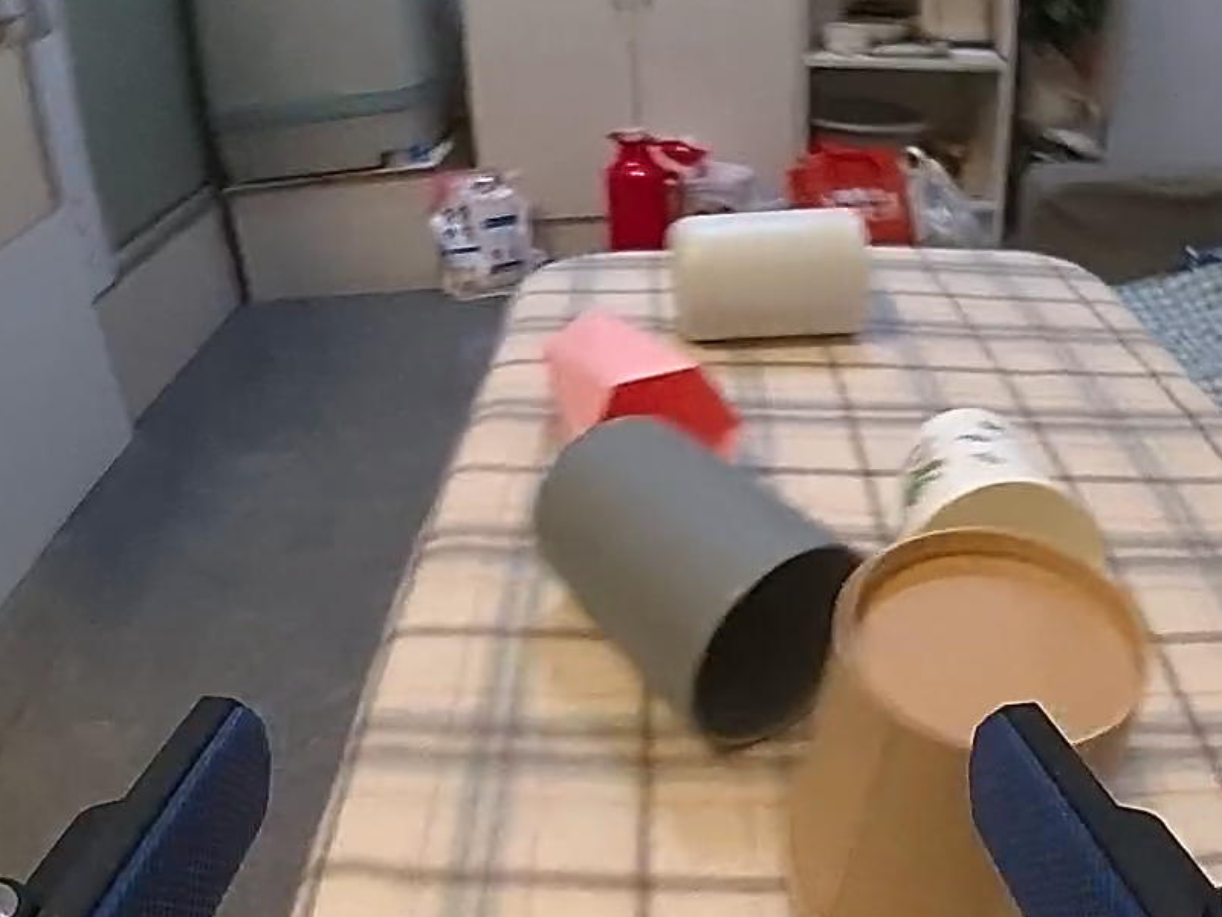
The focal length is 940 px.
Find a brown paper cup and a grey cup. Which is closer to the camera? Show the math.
Brown paper cup: at (961, 622), depth ≈ 20.6 cm
Grey cup: at (715, 589), depth ≈ 25.4 cm
Depths: 20.6 < 25.4
Closer to the camera: brown paper cup
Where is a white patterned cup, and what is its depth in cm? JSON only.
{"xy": [970, 471], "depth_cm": 29.0}
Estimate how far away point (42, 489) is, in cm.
126.3
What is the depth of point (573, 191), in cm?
201.1
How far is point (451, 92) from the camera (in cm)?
202.2
